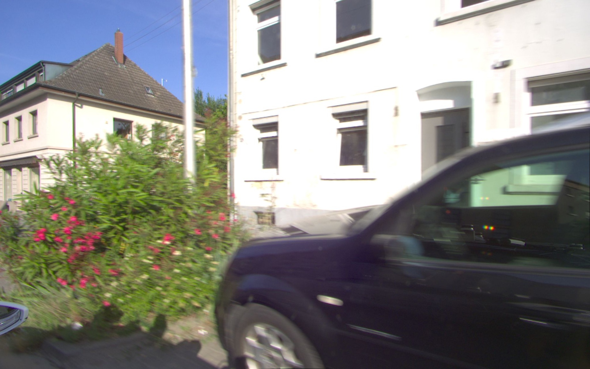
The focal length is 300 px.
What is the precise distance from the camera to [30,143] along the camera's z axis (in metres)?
18.7

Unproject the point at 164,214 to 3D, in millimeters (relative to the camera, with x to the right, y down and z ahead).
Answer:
(-1712, 309, 3934)

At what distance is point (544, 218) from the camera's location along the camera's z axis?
50.0 inches

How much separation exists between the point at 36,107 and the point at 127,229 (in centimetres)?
2017

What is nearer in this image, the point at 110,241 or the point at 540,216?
the point at 540,216

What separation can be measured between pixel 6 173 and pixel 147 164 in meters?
25.6

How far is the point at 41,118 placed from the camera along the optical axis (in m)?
17.5

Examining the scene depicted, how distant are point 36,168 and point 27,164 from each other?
23.3 inches

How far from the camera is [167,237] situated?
3.50 m

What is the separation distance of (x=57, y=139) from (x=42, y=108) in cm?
207

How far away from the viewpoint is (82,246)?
11.5 ft

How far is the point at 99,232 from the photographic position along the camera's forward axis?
10.9 ft

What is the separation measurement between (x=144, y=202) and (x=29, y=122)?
69.1ft

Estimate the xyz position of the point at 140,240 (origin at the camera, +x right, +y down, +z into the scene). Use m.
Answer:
(-1.89, 0.59, 3.70)

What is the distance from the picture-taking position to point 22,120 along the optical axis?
20144 millimetres

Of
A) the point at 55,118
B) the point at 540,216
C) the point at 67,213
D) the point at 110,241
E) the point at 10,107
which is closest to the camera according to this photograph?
the point at 540,216

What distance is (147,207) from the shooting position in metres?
3.76

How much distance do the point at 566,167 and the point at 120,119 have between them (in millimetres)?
23485

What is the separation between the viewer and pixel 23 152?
19.3m

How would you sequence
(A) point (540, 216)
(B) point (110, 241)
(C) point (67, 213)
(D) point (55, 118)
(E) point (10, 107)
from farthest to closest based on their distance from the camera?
1. (E) point (10, 107)
2. (D) point (55, 118)
3. (B) point (110, 241)
4. (C) point (67, 213)
5. (A) point (540, 216)

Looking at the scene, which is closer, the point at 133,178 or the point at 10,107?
the point at 133,178

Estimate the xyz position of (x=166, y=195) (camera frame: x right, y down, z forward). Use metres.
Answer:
(-1.68, 0.07, 3.91)
